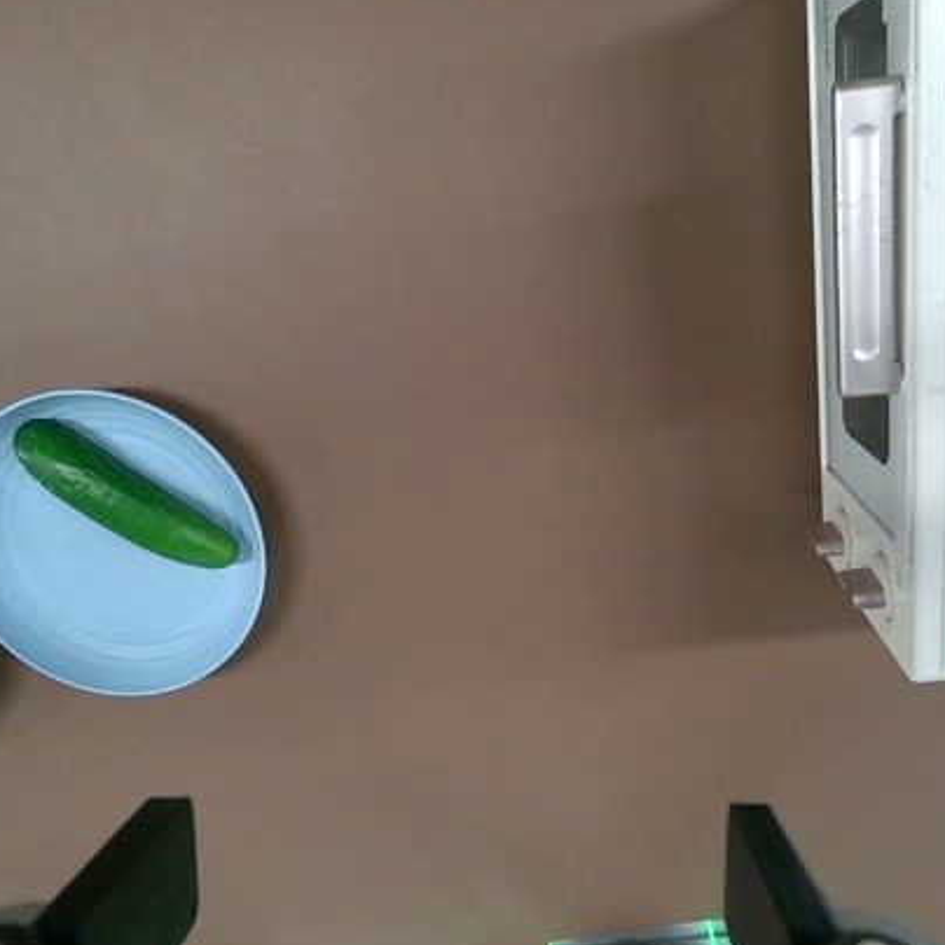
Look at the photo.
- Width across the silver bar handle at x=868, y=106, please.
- around 2.5 cm
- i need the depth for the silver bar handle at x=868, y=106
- around 37.0 cm
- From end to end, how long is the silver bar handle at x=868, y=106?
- around 13.1 cm
